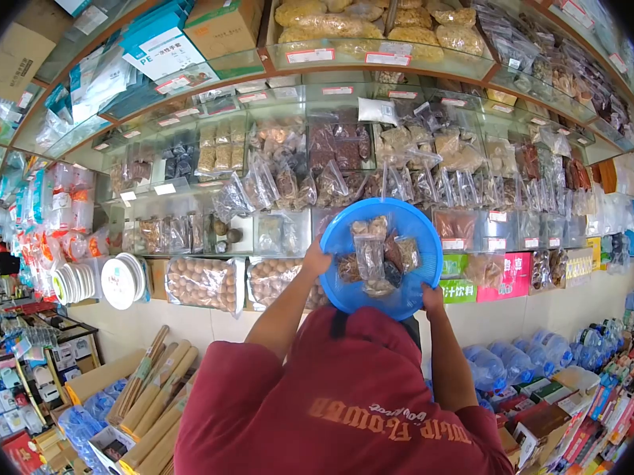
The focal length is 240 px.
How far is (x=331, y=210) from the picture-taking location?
795mm

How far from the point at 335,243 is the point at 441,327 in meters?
0.388

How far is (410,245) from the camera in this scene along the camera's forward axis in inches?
27.31

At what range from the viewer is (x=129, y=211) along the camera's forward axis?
891 mm

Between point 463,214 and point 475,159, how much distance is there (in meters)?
0.208

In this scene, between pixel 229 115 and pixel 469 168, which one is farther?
pixel 229 115

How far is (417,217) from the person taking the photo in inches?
26.45

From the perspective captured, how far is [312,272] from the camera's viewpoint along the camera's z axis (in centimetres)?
59.0

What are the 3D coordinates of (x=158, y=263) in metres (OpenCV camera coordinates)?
(-0.735, 0.118, 0.952)

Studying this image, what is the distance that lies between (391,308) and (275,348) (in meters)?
0.409

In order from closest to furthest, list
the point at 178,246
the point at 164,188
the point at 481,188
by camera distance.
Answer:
the point at 481,188, the point at 164,188, the point at 178,246

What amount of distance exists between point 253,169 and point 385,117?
1.396 ft

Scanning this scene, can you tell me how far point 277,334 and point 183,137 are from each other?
831 millimetres

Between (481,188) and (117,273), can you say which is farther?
(117,273)

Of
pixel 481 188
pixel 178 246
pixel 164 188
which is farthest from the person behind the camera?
pixel 178 246

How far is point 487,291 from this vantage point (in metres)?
0.773

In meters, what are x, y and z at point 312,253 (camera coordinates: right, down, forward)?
(-0.013, 0.043, 0.646)

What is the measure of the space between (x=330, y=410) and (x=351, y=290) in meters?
0.530

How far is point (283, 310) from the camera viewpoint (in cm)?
46.7

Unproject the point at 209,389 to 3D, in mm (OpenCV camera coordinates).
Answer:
(-144, 201, 254)

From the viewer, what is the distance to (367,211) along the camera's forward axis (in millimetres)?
719

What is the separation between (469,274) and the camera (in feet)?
2.536

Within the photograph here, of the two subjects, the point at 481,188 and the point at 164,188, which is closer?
the point at 481,188
